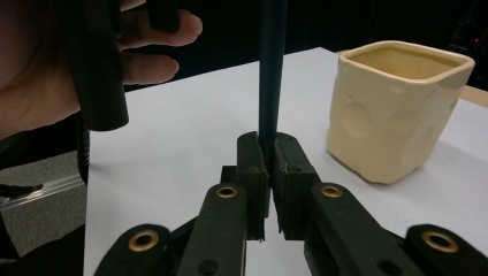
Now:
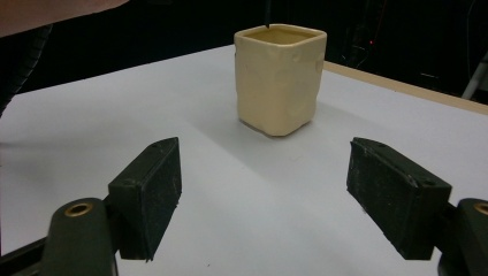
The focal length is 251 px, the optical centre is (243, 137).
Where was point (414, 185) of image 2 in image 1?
on the gripper
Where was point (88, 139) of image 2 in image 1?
[163, 156]
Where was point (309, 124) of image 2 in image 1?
[419, 170]
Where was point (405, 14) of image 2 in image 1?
out of view
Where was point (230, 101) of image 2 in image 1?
[314, 124]
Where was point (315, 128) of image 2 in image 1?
[428, 177]
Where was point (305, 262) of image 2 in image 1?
out of view
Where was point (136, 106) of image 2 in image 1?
[211, 120]
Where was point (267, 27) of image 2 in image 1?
[379, 44]
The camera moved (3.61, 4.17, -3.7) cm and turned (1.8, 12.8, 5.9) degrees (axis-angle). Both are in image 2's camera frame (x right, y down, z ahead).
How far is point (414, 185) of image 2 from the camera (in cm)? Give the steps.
Match in image 1: it moves with the camera, so can't triangulate
Depth by eye ≈ 6.7 cm
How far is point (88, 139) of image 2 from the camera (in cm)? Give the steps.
Match in image 1: (163, 156)
Lens distortion: small
With the camera's turn undone = (163, 156) rotated by (-1.8, -12.8, -5.9) degrees = (98, 179)
Disparity in y = 179 − 139 = 40 px
Pixels from centre = 179 − 137 = 42 px
Depth = (focal length × move down − pixels from centre × move ahead) ÷ disparity = (251 × 4.17 − 42 × (-3.7)) ÷ 40 = (1046.67 − (-155.4)) ÷ 40 = 1202.07 ÷ 40 = 30.1 cm
